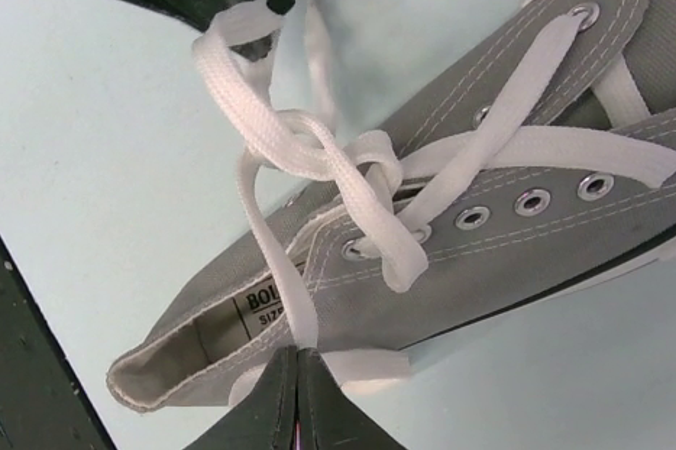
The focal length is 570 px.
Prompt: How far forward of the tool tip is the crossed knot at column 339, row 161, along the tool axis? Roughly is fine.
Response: Something like 0.03 m.

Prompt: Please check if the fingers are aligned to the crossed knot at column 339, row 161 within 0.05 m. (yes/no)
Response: Yes.

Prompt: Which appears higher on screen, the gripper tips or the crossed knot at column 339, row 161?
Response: In the image, the crossed knot at column 339, row 161 appears higher than the gripper tips.

